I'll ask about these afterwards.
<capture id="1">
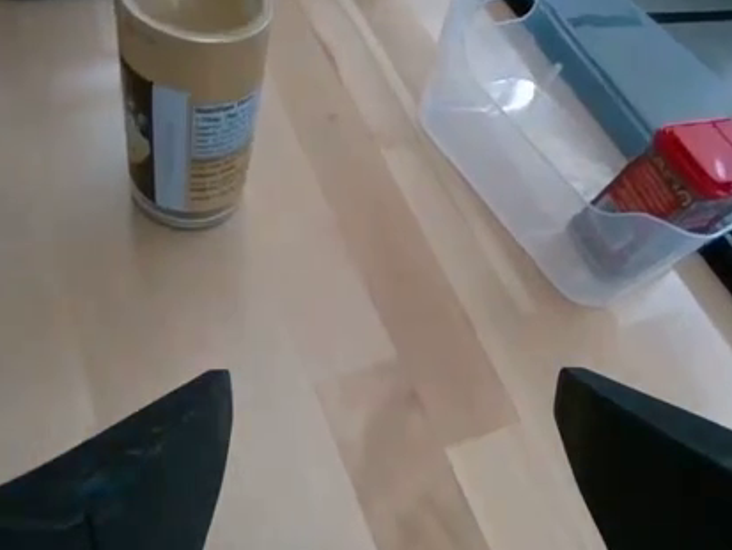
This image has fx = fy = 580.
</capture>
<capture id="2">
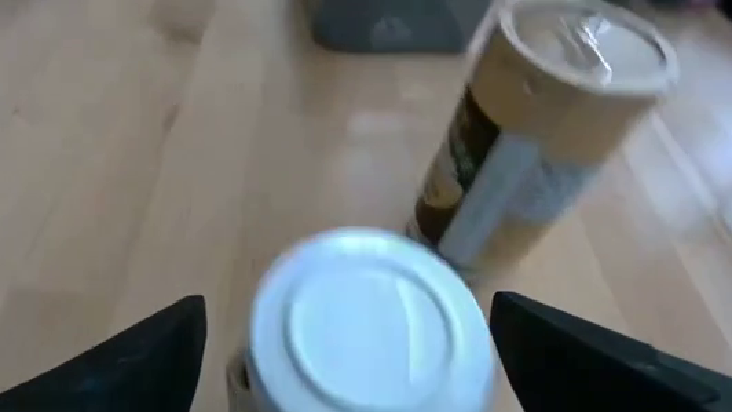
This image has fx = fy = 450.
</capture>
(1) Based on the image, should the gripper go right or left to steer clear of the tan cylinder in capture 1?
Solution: right
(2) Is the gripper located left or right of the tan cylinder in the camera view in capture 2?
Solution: left
